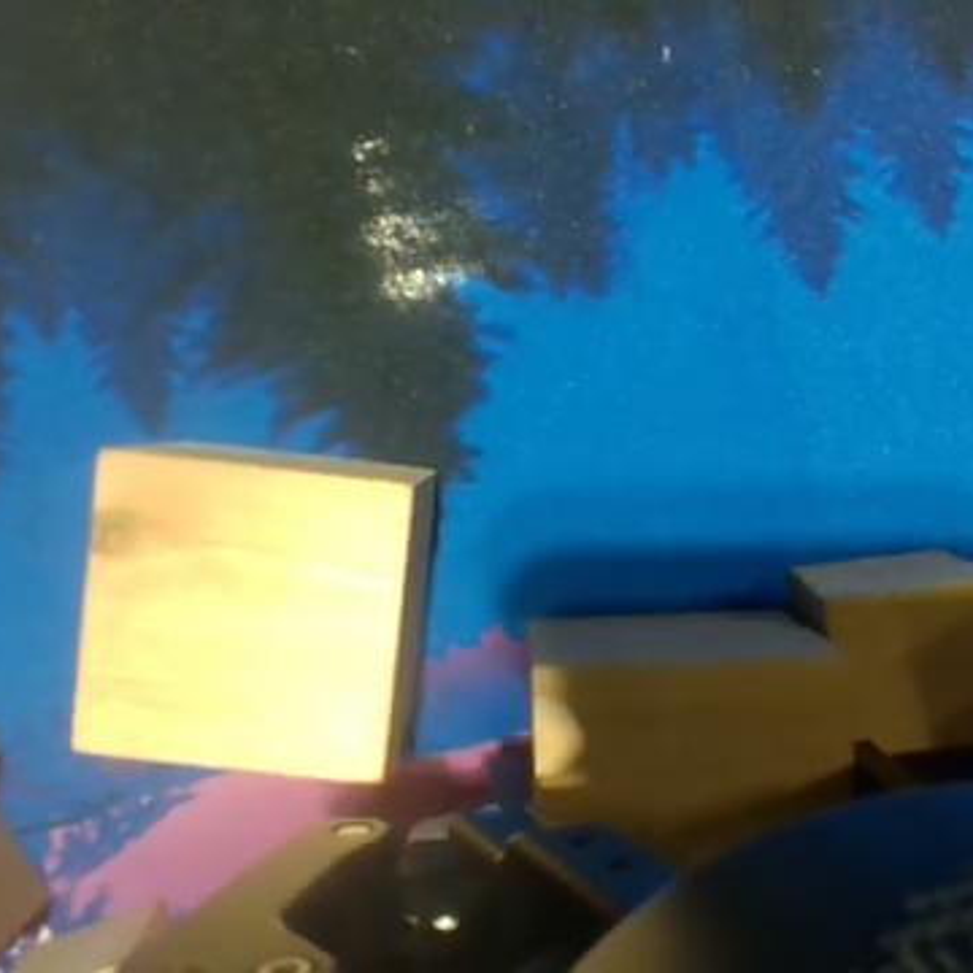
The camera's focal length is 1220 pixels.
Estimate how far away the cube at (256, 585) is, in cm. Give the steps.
True size ≈ 5.0 cm
Endpoints: (239, 768), (270, 453)
Apparent size = √((270 - 239)² + (768 - 453)²) = 317 px
Depth = focal length · true size / apparent size = 1220 · 5.0 / 317 = 19.2 cm
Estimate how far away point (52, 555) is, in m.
0.242
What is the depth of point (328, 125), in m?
0.233
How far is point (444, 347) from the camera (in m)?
0.236
